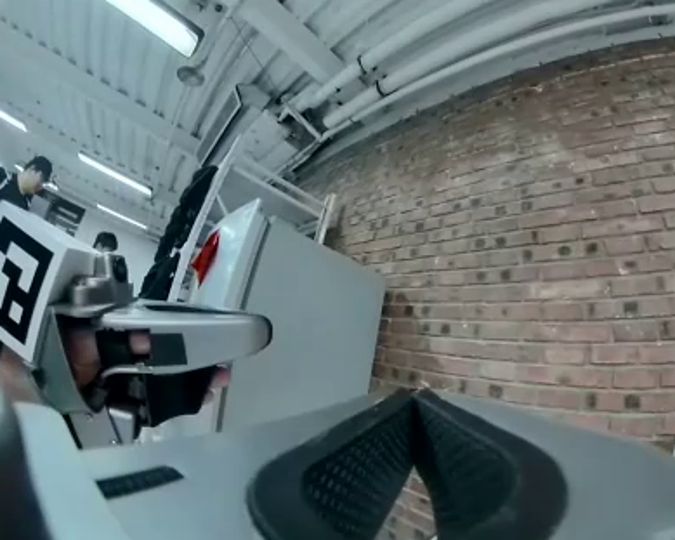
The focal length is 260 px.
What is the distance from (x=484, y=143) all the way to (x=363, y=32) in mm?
1102

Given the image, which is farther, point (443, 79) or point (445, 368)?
point (443, 79)

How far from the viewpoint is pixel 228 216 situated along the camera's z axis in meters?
0.814

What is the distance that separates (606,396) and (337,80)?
1725 mm

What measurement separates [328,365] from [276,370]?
0.169 m

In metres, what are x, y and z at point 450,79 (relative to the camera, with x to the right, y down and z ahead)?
(0.537, -1.020, 1.107)

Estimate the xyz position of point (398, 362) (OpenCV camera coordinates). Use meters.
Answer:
(0.205, 0.331, 0.896)

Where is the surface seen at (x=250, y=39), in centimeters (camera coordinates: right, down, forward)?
(-70.5, -156.3, 151.4)

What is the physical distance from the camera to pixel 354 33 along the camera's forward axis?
4.272ft

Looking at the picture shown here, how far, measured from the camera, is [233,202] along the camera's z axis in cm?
140.4

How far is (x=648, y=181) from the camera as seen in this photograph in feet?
1.257

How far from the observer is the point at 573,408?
0.430m

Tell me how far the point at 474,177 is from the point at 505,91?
516 millimetres

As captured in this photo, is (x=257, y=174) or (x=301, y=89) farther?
(x=301, y=89)

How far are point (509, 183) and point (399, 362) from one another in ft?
2.475

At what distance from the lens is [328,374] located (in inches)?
30.59

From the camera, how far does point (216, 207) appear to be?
1200 mm

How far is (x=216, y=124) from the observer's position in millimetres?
2128

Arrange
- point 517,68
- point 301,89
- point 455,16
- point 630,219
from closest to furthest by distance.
point 630,219 → point 455,16 → point 517,68 → point 301,89

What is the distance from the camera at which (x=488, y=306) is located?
0.700 meters

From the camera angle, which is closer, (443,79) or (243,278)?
(243,278)

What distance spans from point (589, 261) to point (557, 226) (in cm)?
14.7

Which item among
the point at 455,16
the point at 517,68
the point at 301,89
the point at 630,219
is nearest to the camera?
the point at 630,219
